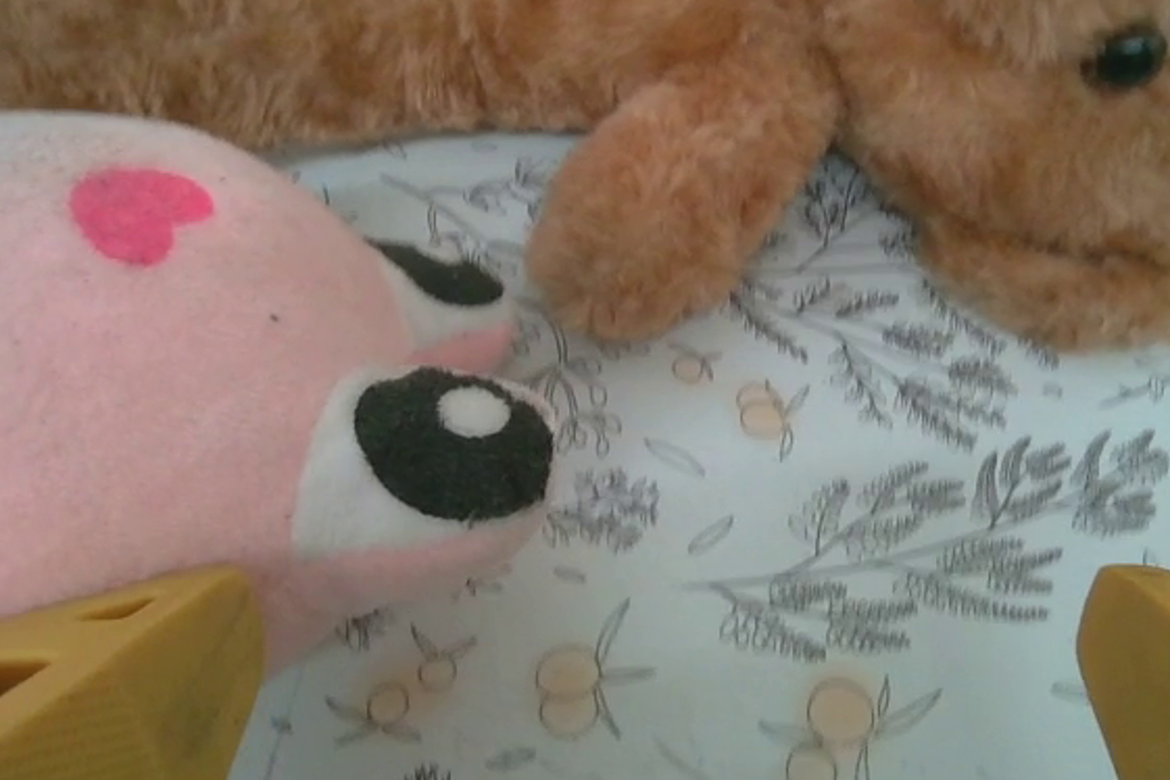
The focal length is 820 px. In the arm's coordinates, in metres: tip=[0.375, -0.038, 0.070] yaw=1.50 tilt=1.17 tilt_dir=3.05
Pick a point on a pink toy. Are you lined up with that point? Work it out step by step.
Pink toy: at (249, 386)
Where the gripper would land if it went straight down: (654, 740)
Error right in the picture ~ -0.050 m
Error up in the picture ~ 0.022 m
Picture right, in the arm's axes = (cos(yaw), sin(yaw)) = (cos(1.50), sin(1.50)) = (0.071, 0.997)
Picture up, in the arm's axes = (-sin(yaw), cos(yaw)) = (-0.997, 0.071)
Move = error right * picture right + error up * picture up = -0.050 * (0.071, 0.997) + 0.022 * (-0.997, 0.071) = (-0.025, -0.048) m
Target = tip + move = (0.375, -0.038) + (-0.025, -0.048) = (0.350, -0.086) m
Length of the move = sqrt((-0.025)**2 + (-0.048)**2) = 0.054 m
Lined up (within 0.02 m)? 0.054 >= 0.02, so no
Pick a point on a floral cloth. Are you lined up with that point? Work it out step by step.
Floral cloth: at (799, 589)
Where the gripper would land if it went straight down: (654, 740)
Error right in the picture ~ 0.028 m
Error up in the picture ~ 0.027 m
Picture right, in the arm's axes = (cos(yaw), sin(yaw)) = (cos(1.50), sin(1.50)) = (0.071, 0.997)
Picture up, in the arm's axes = (-sin(yaw), cos(yaw)) = (-0.997, 0.071)
Move = error right * picture right + error up * picture up = 0.028 * (0.071, 0.997) + 0.027 * (-0.997, 0.071) = (-0.025, 0.030) m
Target = tip + move = (0.375, -0.038) + (-0.025, 0.030) = (0.350, -0.008) m
Length of the move = sqrt((-0.025)**2 + 0.030**2) = 0.039 m
Lined up (within 0.02 m)? 0.039 >= 0.02, so no
